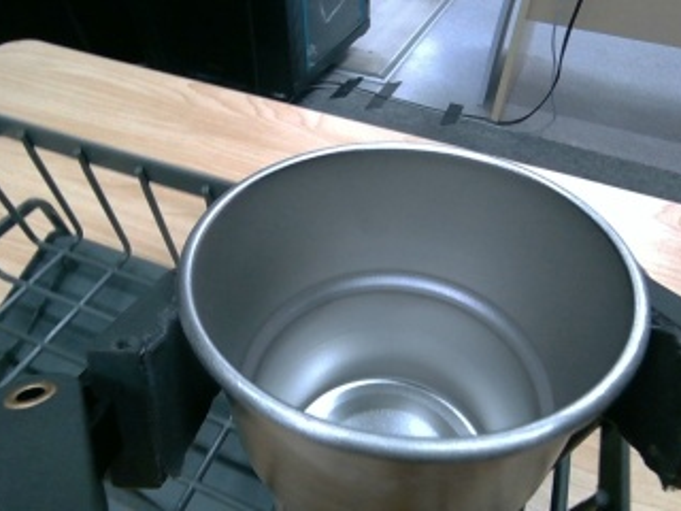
nearest to cam (point 11,305|the steel cup seen at 409,320)	the steel cup seen at 409,320
real distance the steel cup seen at 409,320 to point 98,314	0.137 metres
estimated depth of point 679,482	0.066 metres
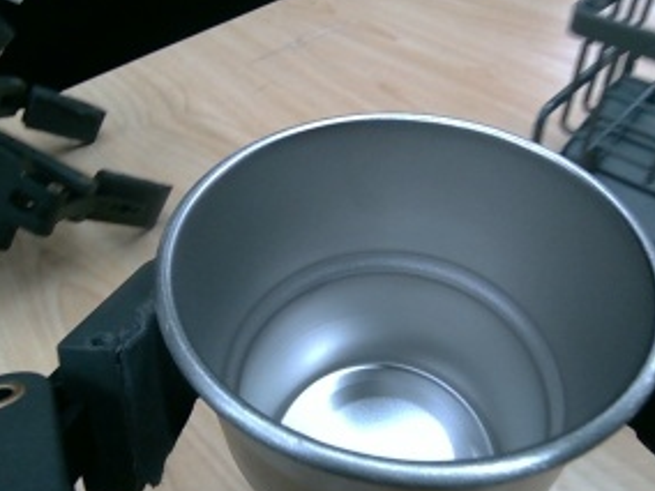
nearest to cam (point 21,224|the shiny steel cup seen at 409,314)	the shiny steel cup seen at 409,314
real distance the shiny steel cup seen at 409,314 to point 310,3	0.378 metres
estimated depth of point 462,77	0.331 metres
